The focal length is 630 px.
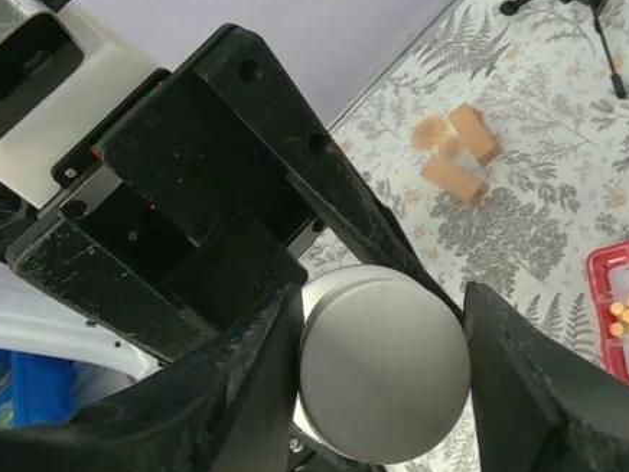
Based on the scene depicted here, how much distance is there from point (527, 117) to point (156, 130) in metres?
0.473

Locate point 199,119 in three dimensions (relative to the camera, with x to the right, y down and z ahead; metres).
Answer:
(-0.036, -0.038, 0.205)

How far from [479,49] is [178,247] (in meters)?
0.538

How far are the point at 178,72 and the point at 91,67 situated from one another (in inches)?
0.98

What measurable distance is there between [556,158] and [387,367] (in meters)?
0.476

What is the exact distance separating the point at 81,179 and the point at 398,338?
121mm

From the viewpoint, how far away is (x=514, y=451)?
8.6cm

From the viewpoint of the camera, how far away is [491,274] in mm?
547

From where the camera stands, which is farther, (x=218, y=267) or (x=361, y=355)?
(x=218, y=267)

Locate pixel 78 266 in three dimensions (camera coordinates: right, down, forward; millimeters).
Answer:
(-68, 9, 190)

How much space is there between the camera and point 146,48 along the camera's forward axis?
721 mm

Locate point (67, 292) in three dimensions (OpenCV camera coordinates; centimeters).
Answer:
(-7.1, 1.6, 19.0)

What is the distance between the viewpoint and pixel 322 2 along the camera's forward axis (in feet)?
2.478

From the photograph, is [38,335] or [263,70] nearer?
[263,70]

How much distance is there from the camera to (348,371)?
0.131 m

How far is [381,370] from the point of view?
0.131 meters

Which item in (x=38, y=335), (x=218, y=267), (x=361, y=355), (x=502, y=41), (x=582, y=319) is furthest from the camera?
(x=502, y=41)

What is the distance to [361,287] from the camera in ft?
0.442

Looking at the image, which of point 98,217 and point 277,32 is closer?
point 98,217

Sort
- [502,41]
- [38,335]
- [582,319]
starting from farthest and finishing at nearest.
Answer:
1. [502,41]
2. [38,335]
3. [582,319]

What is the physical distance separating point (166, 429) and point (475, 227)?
1.762 feet

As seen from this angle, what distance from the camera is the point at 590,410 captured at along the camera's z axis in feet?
0.230

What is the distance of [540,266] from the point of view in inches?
20.39
